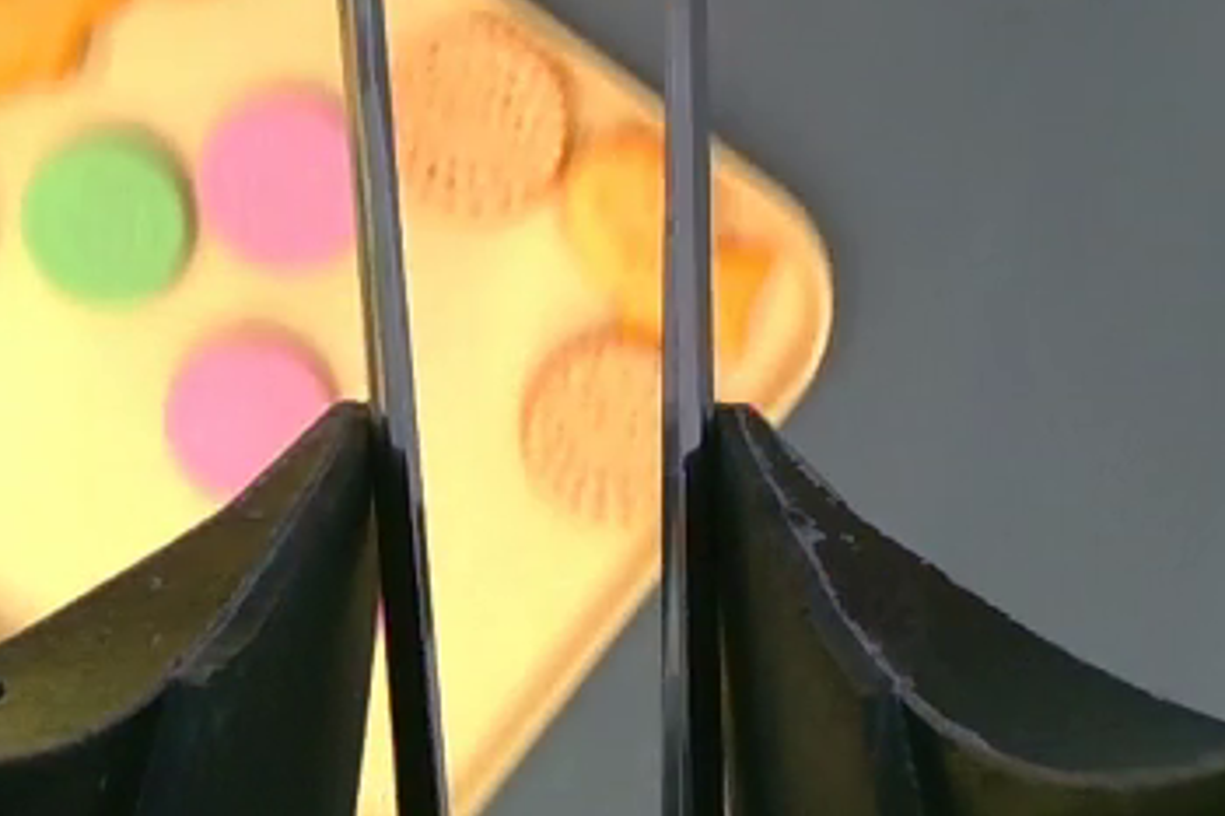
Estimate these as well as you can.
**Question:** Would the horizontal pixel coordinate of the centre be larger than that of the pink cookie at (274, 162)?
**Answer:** Yes

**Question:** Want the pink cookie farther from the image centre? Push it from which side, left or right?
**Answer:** Right

